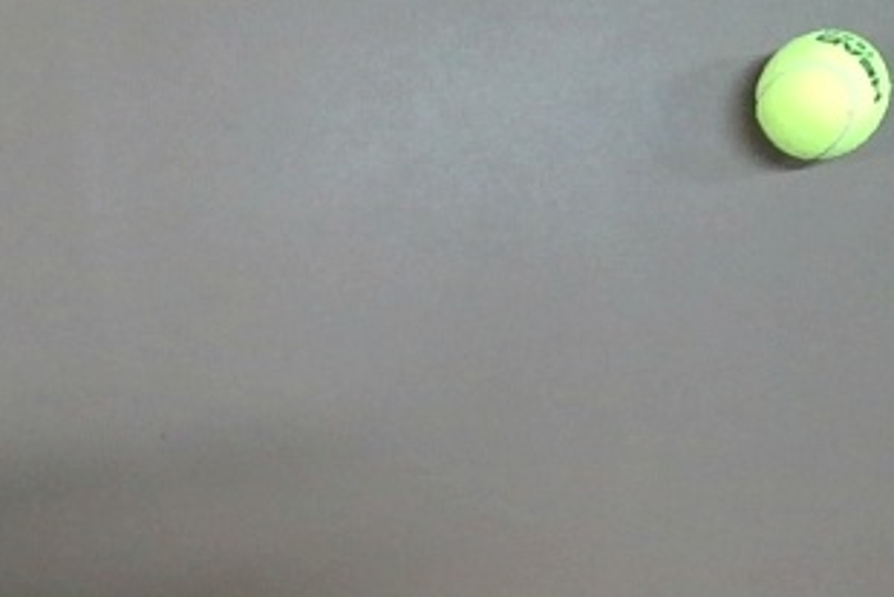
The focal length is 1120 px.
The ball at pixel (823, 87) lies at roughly 57.7 cm from the camera.
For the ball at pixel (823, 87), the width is 6.5 cm.
